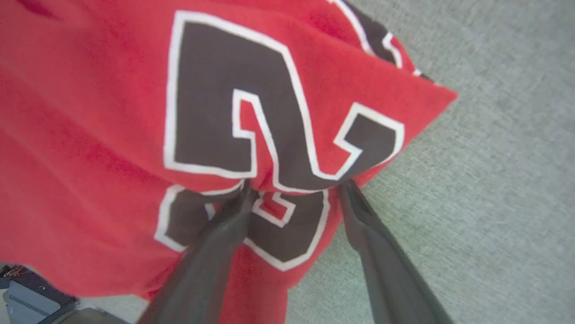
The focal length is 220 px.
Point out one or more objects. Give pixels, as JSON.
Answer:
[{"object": "black number", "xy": [211, 103]}]

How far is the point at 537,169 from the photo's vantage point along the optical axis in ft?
0.275
